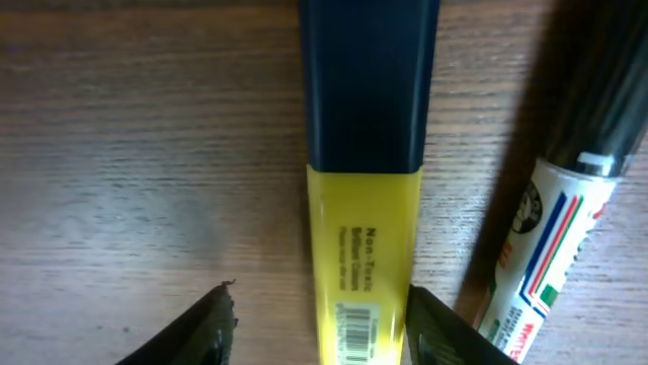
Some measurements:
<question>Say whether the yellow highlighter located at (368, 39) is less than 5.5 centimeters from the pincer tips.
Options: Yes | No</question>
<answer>No</answer>
